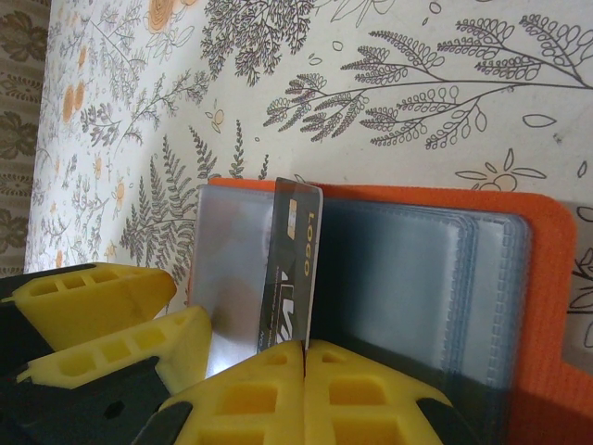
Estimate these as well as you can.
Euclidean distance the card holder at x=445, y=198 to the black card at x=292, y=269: 4.5cm.
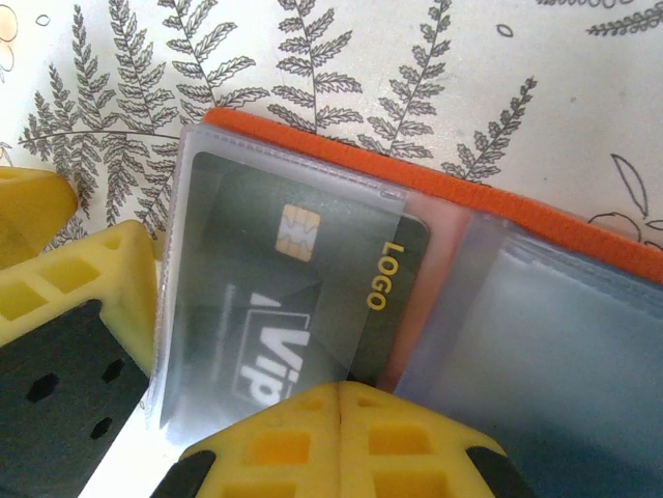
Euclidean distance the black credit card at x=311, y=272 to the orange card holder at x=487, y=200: 3.9cm.
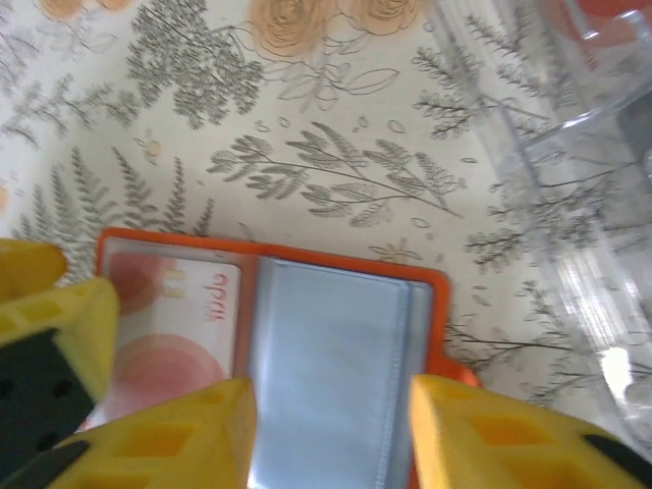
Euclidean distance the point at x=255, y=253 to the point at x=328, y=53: 8.5cm.
